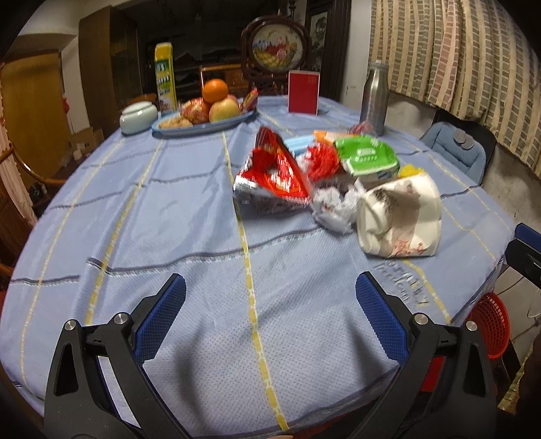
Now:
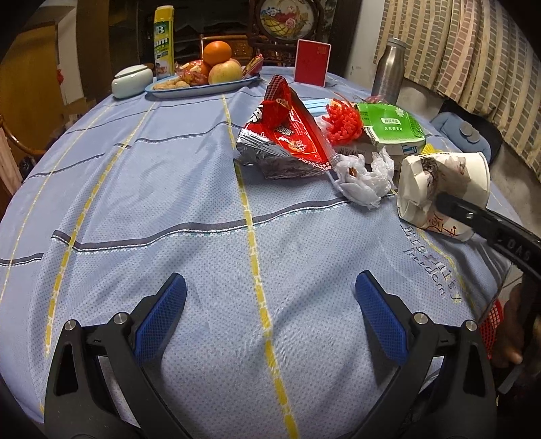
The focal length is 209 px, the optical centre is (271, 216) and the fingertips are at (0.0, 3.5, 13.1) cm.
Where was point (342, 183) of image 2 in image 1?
[318, 214]
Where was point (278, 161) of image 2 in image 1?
[268, 198]
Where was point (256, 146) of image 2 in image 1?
[247, 191]
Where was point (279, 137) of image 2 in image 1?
[268, 178]
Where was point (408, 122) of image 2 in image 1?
[382, 150]
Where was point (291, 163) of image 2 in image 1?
[279, 200]
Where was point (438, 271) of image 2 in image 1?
[403, 280]
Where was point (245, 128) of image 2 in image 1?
[239, 174]
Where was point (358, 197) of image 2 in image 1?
[332, 225]
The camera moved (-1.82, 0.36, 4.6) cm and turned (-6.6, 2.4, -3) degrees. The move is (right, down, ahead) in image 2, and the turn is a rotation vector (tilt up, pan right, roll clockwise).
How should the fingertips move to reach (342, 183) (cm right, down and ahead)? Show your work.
In image 1: (318, 214)
Lens distortion: too large to triangulate
Estimated depth ≈ 16.8 cm
Right of the camera ≈ 6.0 cm
Down from the camera ≈ -2.8 cm
Offset = (right, down, depth) − fingertips = (6.0, -2.8, 16.8) − (0.0, 3.5, 13.1) = (6.0, -6.3, 3.7) cm
If I closed now, would that point be between the fingertips? no
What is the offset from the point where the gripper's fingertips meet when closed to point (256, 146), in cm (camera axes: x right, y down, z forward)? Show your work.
In image 1: (247, 191)
Lens distortion: too large to triangulate
Estimated depth ≈ 15.2 cm
Right of the camera ≈ -1.1 cm
Down from the camera ≈ -5.3 cm
Offset = (right, down, depth) − fingertips = (-1.1, -5.3, 15.2) − (0.0, 3.5, 13.1) = (-1.1, -8.8, 2.1) cm
If I closed now, would that point be between the fingertips? no
